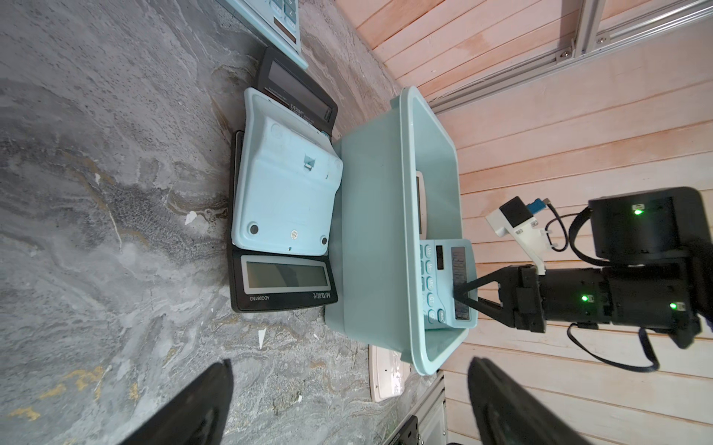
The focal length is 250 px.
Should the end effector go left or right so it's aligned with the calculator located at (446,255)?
right

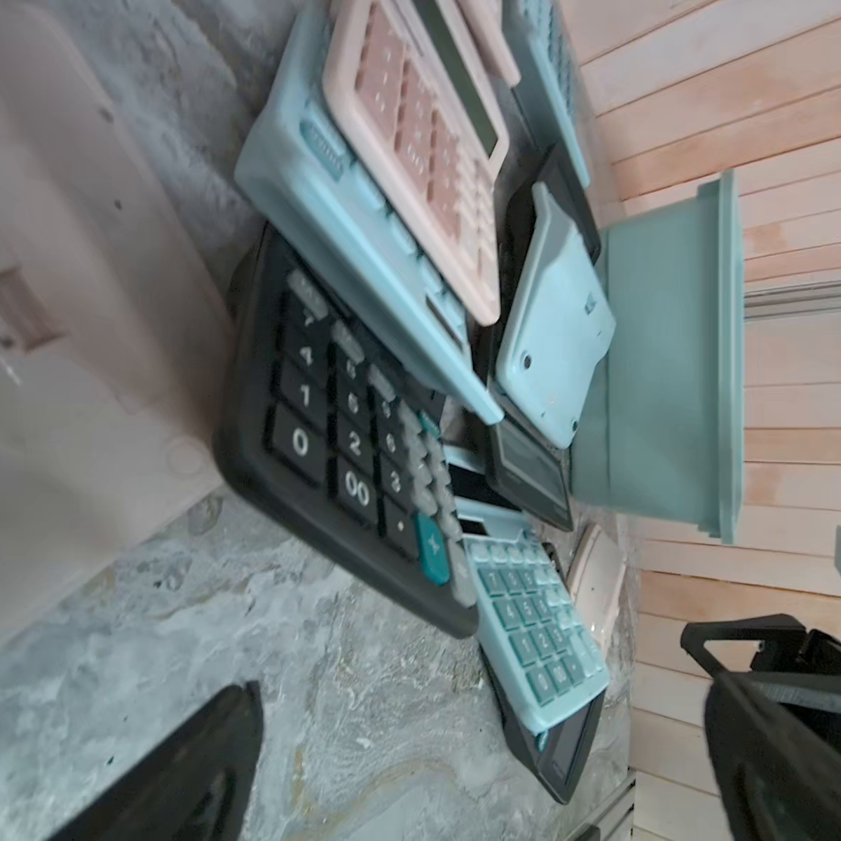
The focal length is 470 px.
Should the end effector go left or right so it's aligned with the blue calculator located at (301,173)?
left

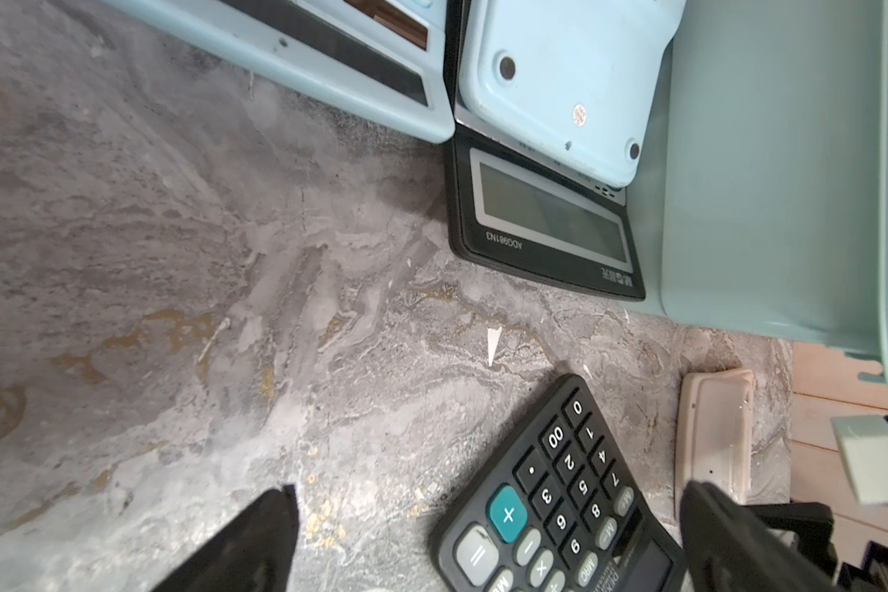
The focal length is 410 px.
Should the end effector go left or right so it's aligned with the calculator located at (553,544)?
right

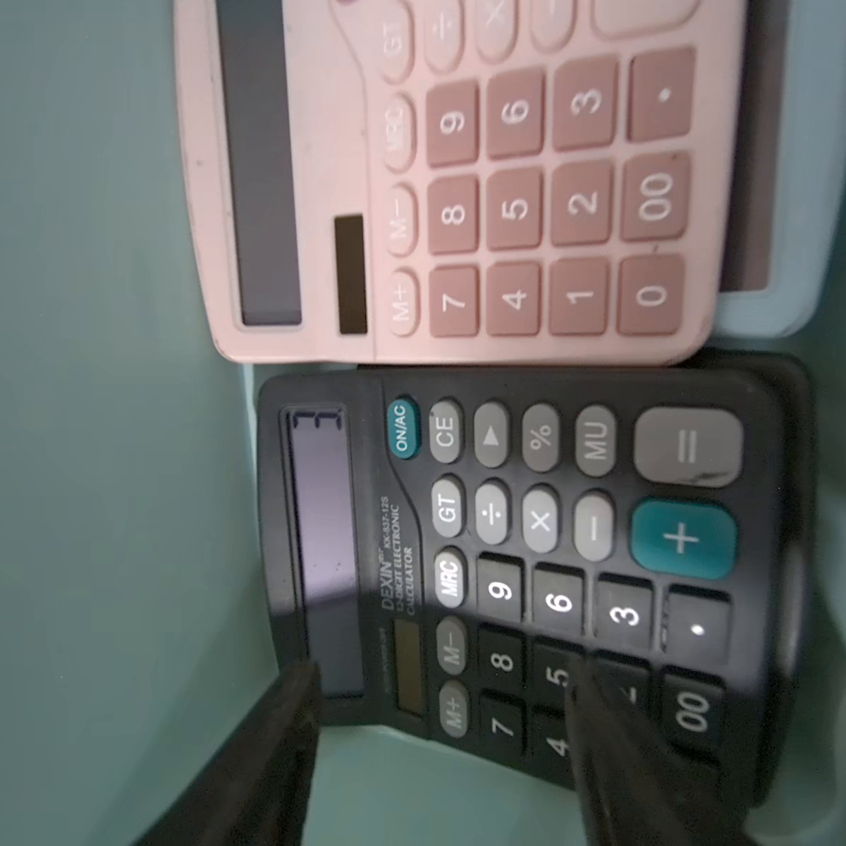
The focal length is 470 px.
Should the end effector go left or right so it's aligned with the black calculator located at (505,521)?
right

